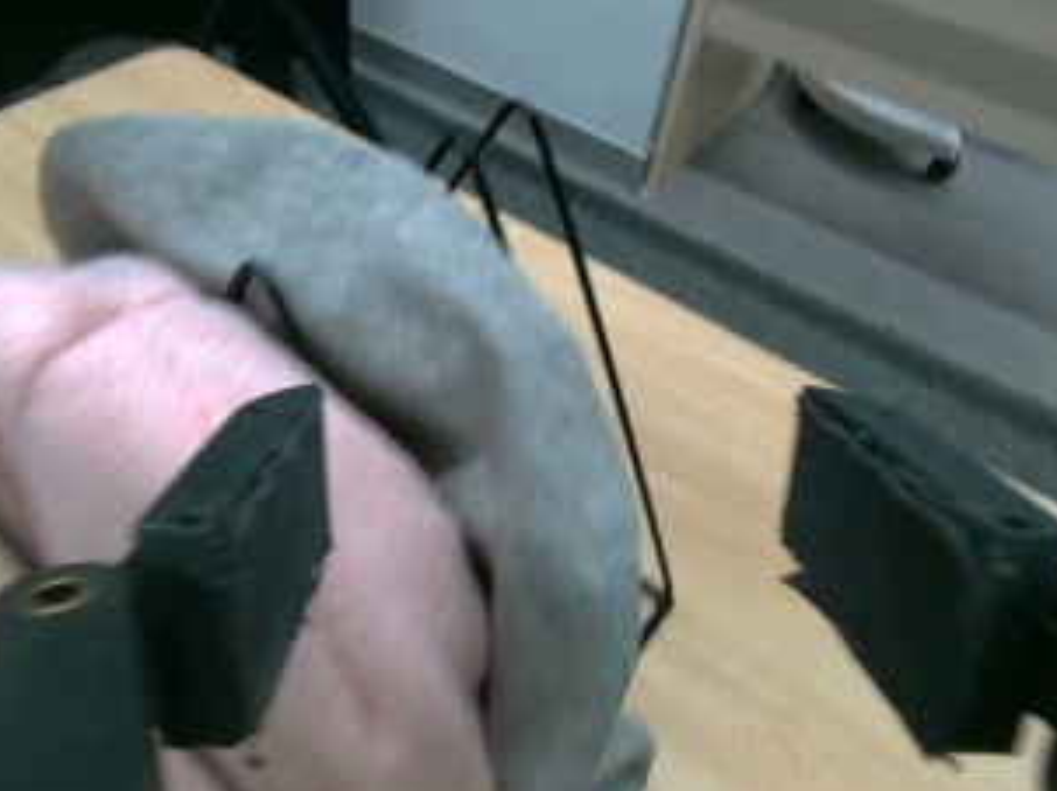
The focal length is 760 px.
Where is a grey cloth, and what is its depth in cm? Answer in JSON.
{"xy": [439, 344], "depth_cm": 15.3}
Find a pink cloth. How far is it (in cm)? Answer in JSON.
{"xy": [75, 372], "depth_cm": 10.7}
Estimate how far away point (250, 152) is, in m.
0.163
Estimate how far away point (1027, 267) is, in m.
1.421
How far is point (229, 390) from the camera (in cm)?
12.0
